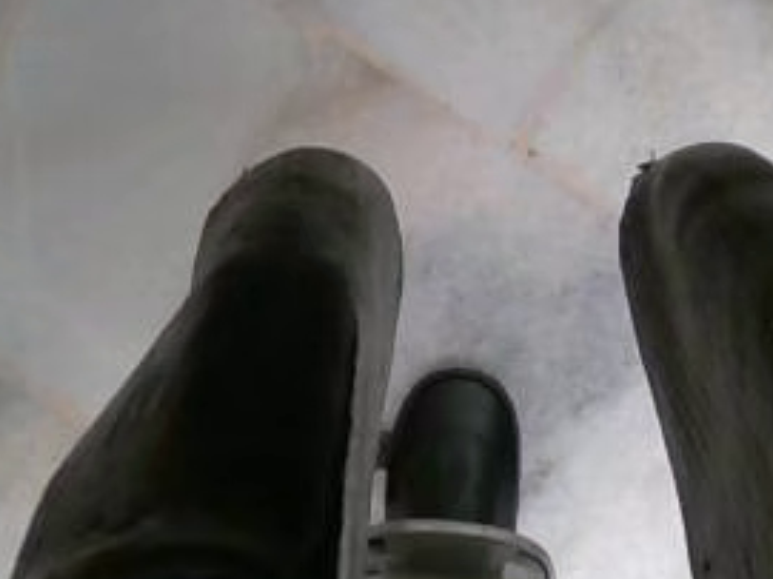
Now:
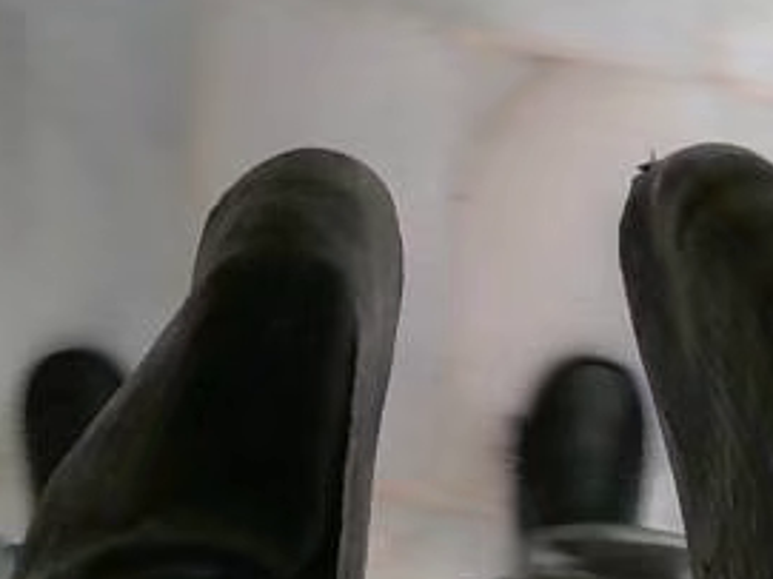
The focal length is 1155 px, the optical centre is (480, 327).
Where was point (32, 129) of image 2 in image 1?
out of view
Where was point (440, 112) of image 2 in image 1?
[258, 84]
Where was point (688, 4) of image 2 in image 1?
[529, 70]
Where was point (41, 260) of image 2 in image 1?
out of view
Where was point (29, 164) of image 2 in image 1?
out of view
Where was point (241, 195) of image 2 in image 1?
on the gripper
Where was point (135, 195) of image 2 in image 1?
out of view
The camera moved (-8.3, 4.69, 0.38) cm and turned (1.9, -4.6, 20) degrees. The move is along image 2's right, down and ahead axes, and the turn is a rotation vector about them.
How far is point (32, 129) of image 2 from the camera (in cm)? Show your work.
Same point in image 1: out of view, so can't triangulate
Depth ≈ 63.9 cm
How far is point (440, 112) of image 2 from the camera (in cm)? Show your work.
Same point in image 1: (258, 84)
Lens distortion: small
Corrected for the turn = (258, 84) rotated by (-1.9, 4.6, -20) degrees = (291, 199)
Disparity in x = 291 − 440 = -149 px
Pixels from centre = 291 − 480 = -189 px
Depth = (focal length × move right − pixels from centre × move ahead) / disparity = (1155 × (-8.3) − (-189) × 0.38) / (-149) = (-9586.5 − (-71.82)) / (-149) = -9514.68 / (-149) = 63.9 cm
